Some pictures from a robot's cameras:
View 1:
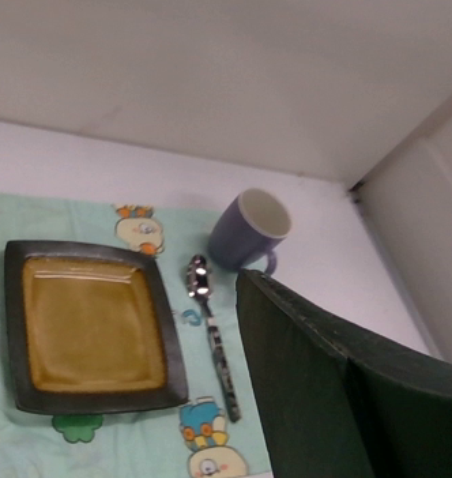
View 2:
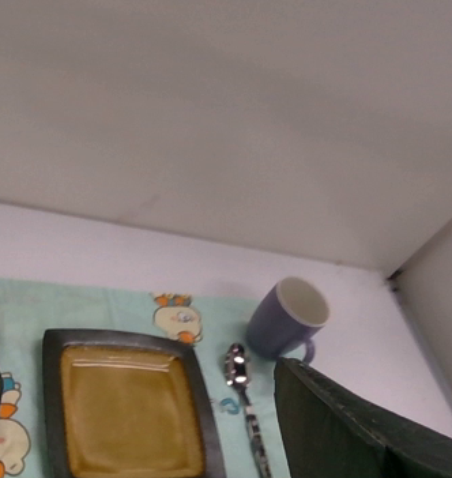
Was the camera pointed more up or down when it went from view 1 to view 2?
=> up
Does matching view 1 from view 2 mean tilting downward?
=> yes
